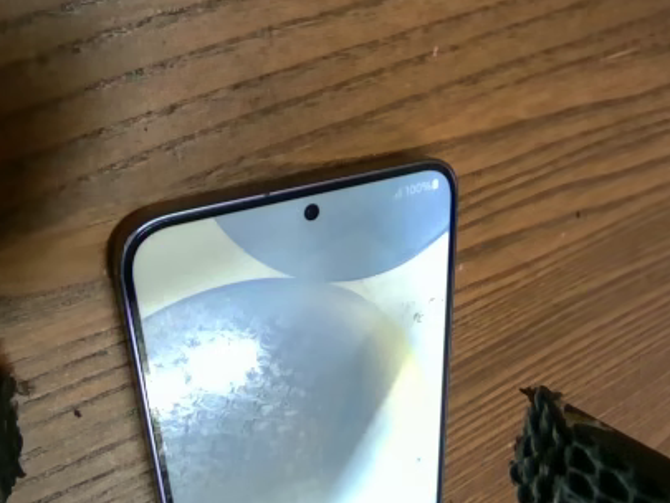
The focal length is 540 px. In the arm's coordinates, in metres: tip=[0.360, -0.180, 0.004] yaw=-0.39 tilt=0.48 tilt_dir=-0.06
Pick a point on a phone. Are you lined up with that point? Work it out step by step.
Phone: pixel (287, 285)
Going straight down, the gripper lands at: (231, 374)
Offset right in the picture ≈ 0.012 m
Offset up in the picture ≈ 0.018 m
Picture right, in the arm's axes = (cos(yaw), sin(yaw)) = (cos(-0.39), sin(-0.39)) = (0.925, -0.380)
Picture up, in the arm's axes = (-sin(yaw), cos(yaw)) = (0.380, 0.925)
Move = offset right · picture right + offset up · picture up = 0.012 · (0.925, -0.380) + 0.018 · (0.380, 0.925) = (0.018, 0.012) m
New position = tip + move = (0.360, -0.180) + (0.018, 0.012) = (0.378, -0.168) m
Length of the move = √(0.018² + 0.012²) = 0.022 m
Lined up (within 0.02 m)? 0.022 ≥ 0.02, so no
